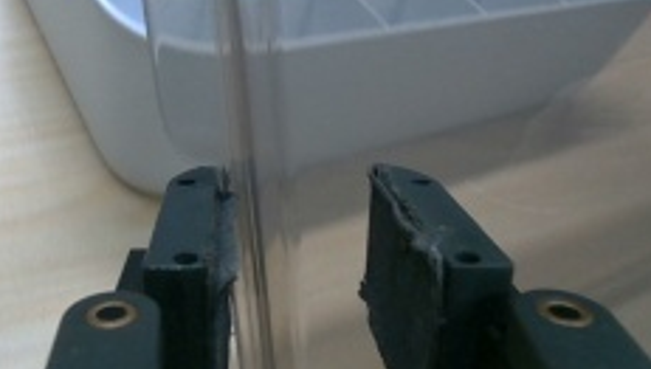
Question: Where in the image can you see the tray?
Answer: (63, 46)

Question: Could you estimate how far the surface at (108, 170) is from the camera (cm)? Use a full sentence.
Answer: The camera depth at the surface at (108, 170) is 23.8 cm.

